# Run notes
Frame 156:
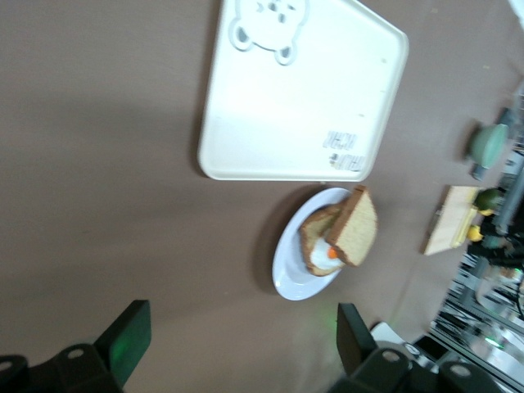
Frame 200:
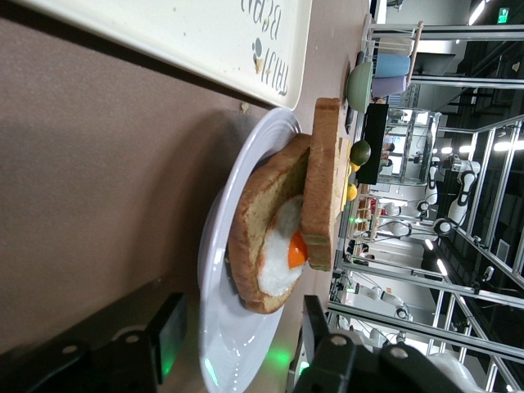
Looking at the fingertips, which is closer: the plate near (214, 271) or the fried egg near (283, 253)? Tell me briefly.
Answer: It's the plate.
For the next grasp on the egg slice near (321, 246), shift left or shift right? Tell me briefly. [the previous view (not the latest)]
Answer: Should be right.
